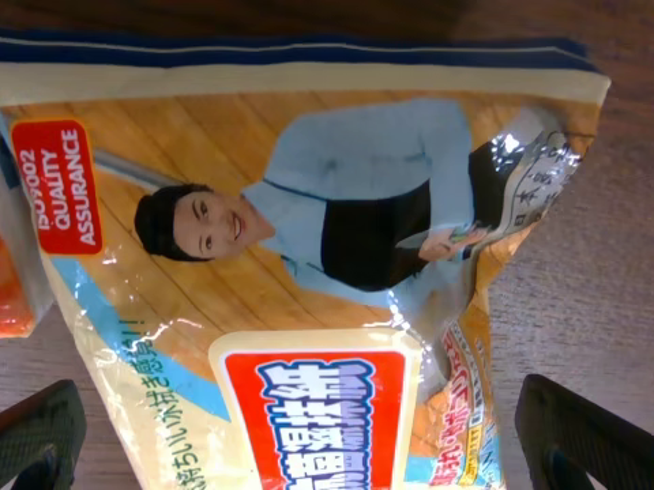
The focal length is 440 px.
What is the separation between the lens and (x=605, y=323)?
0.17 metres

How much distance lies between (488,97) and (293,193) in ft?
0.14

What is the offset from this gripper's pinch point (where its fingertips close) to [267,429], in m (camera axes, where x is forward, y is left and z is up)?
(0.031, 0.011, -0.019)

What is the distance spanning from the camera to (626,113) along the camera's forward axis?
0.14 meters

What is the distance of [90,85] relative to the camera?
0.09 m

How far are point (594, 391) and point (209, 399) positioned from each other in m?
0.16

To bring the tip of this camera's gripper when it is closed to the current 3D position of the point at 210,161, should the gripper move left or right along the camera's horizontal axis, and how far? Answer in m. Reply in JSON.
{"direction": "left", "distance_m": 0.017}

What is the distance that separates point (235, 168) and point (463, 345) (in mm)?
78

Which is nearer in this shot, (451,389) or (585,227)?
(451,389)

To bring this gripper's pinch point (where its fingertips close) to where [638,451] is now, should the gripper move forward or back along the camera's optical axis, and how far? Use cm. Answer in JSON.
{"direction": "back", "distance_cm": 3.0}

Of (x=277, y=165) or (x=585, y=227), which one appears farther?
(x=585, y=227)

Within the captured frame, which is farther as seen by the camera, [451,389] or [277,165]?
[451,389]

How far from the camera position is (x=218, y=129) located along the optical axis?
87 millimetres

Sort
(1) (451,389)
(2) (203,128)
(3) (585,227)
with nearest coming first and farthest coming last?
(2) (203,128), (1) (451,389), (3) (585,227)

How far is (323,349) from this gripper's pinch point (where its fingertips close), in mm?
14

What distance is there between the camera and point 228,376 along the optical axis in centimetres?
10.9

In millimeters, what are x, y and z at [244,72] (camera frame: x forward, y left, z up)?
(89, 17, 35)

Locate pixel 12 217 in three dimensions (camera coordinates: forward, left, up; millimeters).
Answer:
(95, 71, 6)

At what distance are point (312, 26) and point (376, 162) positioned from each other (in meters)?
0.05

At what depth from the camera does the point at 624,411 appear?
19.1cm

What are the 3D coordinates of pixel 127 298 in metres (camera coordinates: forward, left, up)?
(0.098, 0.045, -0.012)

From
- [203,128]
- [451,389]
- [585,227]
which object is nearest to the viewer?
[203,128]

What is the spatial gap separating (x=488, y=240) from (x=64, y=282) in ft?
0.33

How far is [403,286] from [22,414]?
0.250ft

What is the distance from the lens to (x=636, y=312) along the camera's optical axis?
0.17 meters

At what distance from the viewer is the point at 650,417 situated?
195 millimetres

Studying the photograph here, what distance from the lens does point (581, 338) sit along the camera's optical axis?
17.0 centimetres
